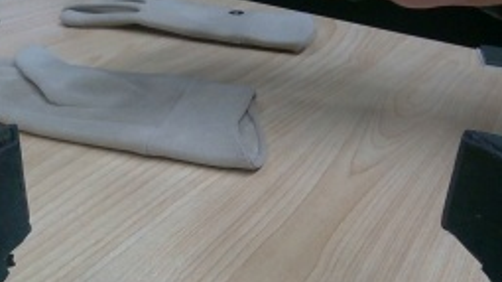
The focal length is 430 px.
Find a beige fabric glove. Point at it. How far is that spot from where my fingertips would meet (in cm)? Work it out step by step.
Where the fingertips would meet: at (231, 156), depth: about 11.4 cm
Beige fabric glove: at (276, 30), depth: about 37.7 cm
Ahead = object depth - fingertip depth = 37.7 - 11.4 = 26.3 cm
Right of the fingertips: about 6.2 cm
Down from the fingertips: about -9.4 cm
Straight-line distance = sqrt(ahead^2 + right^2 + down^2) = sqrt(26.3^2 + 6.2^2 + (-9.4)^2) = 28.6 cm
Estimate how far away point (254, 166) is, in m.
0.220
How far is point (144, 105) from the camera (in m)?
0.261
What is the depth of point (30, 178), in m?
0.215
